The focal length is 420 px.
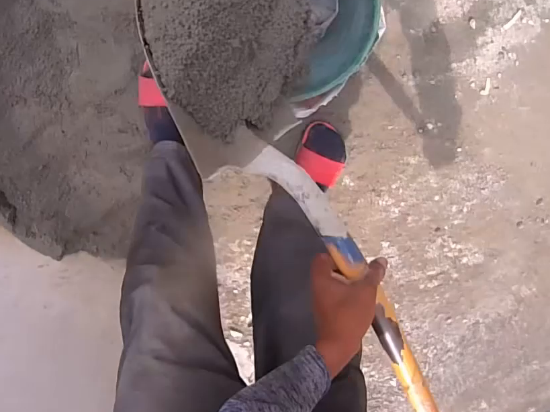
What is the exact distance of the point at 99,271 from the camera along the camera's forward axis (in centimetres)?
109.8

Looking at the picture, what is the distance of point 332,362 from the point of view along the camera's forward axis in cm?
41.5

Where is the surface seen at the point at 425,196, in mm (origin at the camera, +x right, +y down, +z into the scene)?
(408, -28, 1072)

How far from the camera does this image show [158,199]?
2.533 ft

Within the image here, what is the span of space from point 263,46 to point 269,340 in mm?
506

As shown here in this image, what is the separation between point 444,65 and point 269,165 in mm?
605

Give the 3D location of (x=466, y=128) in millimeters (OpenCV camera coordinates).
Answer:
(482, -196, 943)

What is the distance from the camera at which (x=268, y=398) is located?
1.222ft

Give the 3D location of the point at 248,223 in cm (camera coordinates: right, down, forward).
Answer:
(-7.3, 4.9, 116.1)

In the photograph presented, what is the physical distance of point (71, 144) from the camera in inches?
39.79

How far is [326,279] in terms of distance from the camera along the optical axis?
477mm

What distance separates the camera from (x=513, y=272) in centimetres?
124.3

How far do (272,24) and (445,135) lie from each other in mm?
675

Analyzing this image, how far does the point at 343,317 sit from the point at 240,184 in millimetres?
707

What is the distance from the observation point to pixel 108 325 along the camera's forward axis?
3.184ft

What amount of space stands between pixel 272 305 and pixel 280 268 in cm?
7.0

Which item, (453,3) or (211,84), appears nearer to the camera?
(211,84)

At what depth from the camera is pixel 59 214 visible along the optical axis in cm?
109.2

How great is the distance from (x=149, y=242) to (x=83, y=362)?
421 mm
